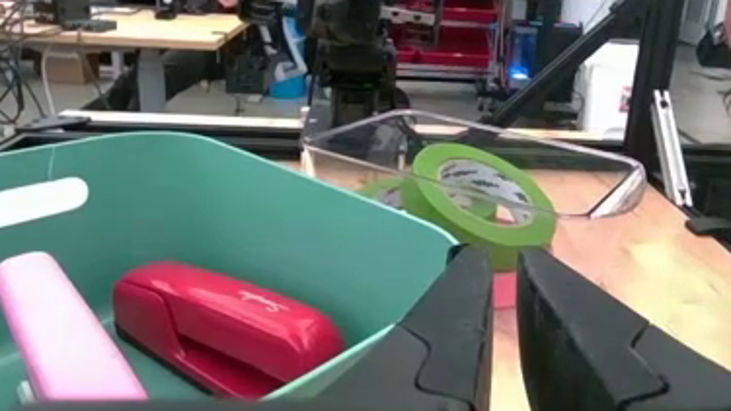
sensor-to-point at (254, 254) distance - 41 centimeters
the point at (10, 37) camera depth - 201 centimeters
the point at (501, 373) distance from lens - 40 centimeters
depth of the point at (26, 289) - 32 centimeters
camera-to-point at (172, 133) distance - 43 centimeters
